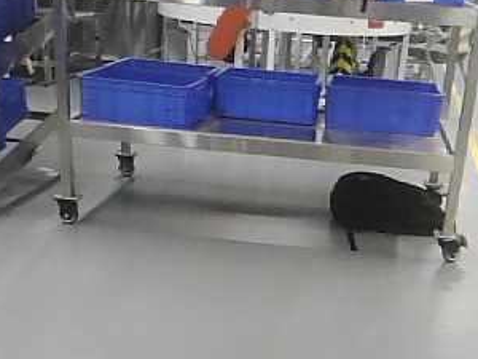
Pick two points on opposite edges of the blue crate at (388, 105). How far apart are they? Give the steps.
Physical size: about 39.0 cm
Edges: (326, 101), (441, 109)
Size in the image = sqrt((441 - 326)^2 + (109 - 101)^2) = 115 px
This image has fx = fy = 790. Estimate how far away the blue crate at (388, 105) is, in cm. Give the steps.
Depth = focal length * physical size / size in the image = 790 * 39.0 / 115 = 267.9 cm
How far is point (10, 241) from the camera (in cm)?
257.8
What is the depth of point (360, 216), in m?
2.785
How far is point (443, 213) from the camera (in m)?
2.760
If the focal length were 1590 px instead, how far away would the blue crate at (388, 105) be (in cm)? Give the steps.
Depth = focal length * physical size / size in the image = 1590 * 39.0 / 115 = 539.2 cm
